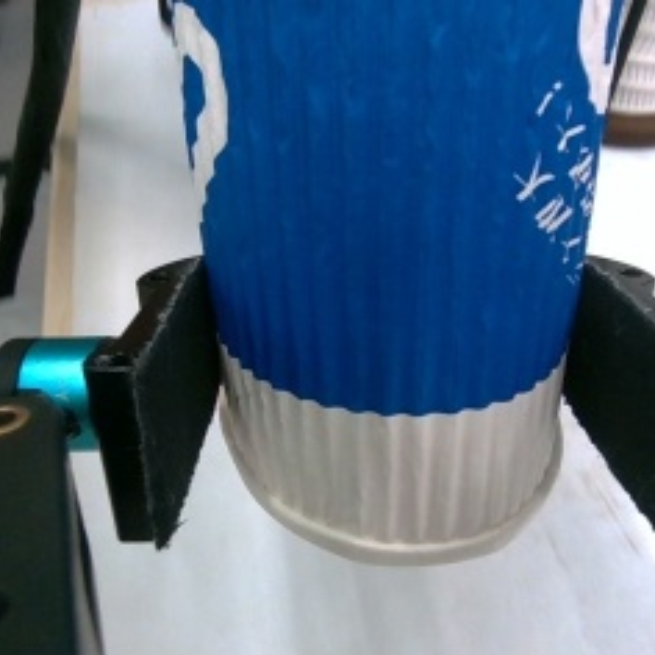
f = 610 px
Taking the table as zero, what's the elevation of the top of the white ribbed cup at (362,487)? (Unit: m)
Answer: 0.099
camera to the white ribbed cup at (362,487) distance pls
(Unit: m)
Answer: 0.100
